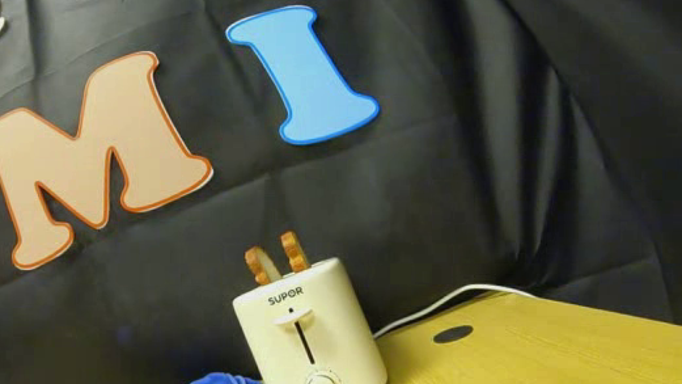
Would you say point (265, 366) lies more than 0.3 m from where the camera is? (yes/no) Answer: yes
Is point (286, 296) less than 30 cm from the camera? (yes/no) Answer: no
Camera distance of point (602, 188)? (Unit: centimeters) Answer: approx. 71.1 cm
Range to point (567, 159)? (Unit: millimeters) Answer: approx. 726 mm
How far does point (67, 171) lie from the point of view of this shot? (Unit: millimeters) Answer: approx. 631 mm
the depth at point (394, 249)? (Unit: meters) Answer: approx. 0.688 m
